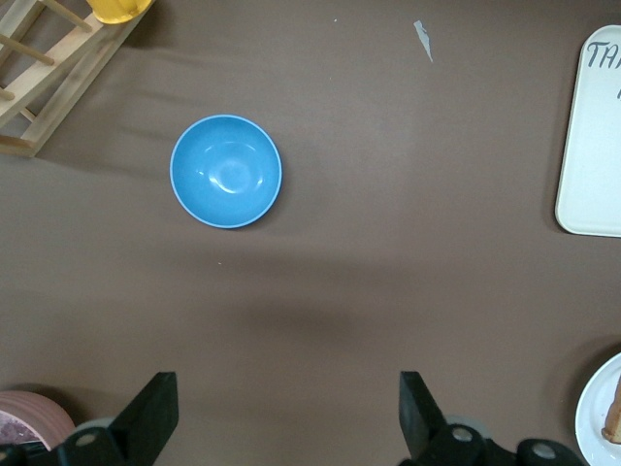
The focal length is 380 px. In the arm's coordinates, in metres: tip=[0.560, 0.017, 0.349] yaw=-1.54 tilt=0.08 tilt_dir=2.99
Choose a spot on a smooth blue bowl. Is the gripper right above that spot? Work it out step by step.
Smooth blue bowl: at (225, 160)
Where the gripper would land: (309, 240)
Offset right in the picture ≈ -0.106 m
Offset up in the picture ≈ 0.108 m
Picture right, in the arm's axes = (cos(yaw), sin(yaw)) = (cos(-1.54), sin(-1.54)) = (0.031, -1.000)
Picture up, in the arm's axes = (-sin(yaw), cos(yaw)) = (1.000, 0.031)
Move = offset right × picture right + offset up × picture up = -0.106 × (0.031, -1.000) + 0.108 × (1.000, 0.031) = (0.105, 0.109) m
Goal = tip + move = (0.560, 0.017) + (0.105, 0.109) = (0.665, 0.126) m
Length of the move = √(0.105² + 0.109²) = 0.151 m
Lined up (within 0.02 m)? 0.151 ≥ 0.02, so no
